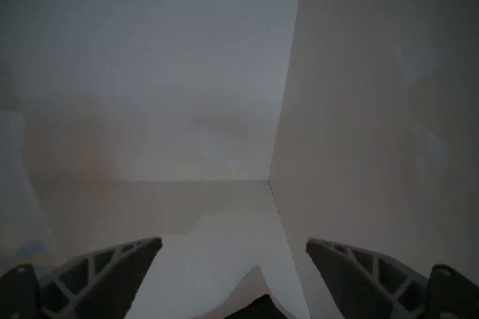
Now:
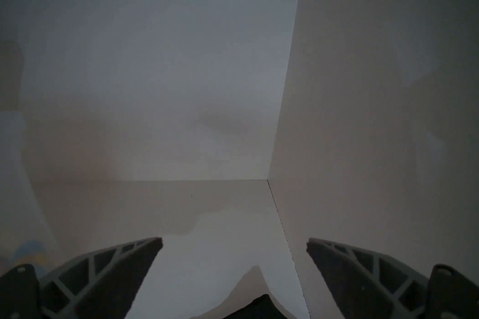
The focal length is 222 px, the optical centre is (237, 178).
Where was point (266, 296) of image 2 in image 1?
[267, 296]
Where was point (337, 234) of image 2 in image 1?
[338, 235]
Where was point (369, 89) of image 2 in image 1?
[370, 90]
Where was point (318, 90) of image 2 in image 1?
[319, 91]
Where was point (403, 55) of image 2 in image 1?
[403, 56]
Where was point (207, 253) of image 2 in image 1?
[207, 254]
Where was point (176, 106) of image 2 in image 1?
[176, 107]
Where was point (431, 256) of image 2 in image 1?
[431, 257]
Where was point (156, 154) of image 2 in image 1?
[157, 154]
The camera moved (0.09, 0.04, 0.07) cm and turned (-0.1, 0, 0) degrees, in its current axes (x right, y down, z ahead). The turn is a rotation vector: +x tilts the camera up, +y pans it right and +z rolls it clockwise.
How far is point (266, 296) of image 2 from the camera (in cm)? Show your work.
Same point in image 1: (267, 296)
Lens distortion: small
Without the rotation = (267, 296) rotated by (0.1, 0, 0) degrees = (267, 296)
Shift in x = 267 - 266 = 1 px, too small to triangulate
Depth by eye ≈ 29.9 cm
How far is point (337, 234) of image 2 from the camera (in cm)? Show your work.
Same point in image 1: (338, 235)
Lens distortion: small
Without the rotation = (338, 235) rotated by (0.1, 0, 0) degrees = (338, 235)
Shift in x = 338 - 337 = 1 px, too small to triangulate
Depth by eye ≈ 23.7 cm
